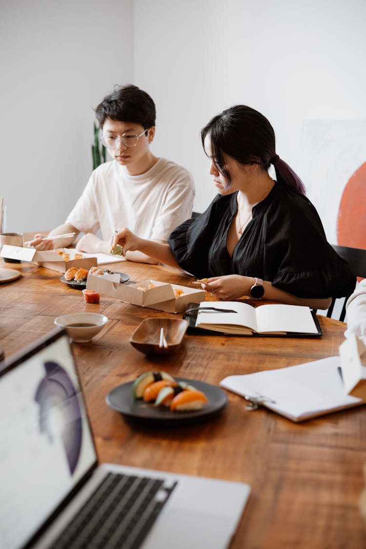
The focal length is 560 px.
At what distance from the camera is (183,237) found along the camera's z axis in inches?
99.3

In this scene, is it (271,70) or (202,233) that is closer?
(202,233)

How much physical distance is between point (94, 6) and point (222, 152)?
3.13m

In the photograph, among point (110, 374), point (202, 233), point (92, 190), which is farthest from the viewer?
point (92, 190)

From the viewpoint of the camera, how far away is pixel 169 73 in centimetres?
464

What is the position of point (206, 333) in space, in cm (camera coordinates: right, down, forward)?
(7, 17, 158)

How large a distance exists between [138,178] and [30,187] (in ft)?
5.80

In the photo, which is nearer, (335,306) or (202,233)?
(202,233)

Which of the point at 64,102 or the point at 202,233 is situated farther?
the point at 64,102

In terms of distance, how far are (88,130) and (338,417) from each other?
4099 millimetres

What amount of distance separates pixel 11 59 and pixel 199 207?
182cm

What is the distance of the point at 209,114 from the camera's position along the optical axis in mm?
4414

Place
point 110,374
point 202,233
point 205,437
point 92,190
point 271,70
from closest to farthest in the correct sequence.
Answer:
point 205,437 → point 110,374 → point 202,233 → point 92,190 → point 271,70

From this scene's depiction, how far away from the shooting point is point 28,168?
4.46m

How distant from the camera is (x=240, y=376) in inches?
49.3

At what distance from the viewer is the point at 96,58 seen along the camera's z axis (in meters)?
4.70

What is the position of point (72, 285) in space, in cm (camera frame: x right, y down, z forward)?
(-41, 4, 205)

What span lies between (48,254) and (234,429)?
152cm

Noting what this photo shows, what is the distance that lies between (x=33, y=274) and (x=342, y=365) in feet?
4.80

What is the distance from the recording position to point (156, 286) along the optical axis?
198cm

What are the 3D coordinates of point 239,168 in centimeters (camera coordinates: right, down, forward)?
(22, -41, 218)

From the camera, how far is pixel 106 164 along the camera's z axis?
3.22 m

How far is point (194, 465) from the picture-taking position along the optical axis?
36.2 inches
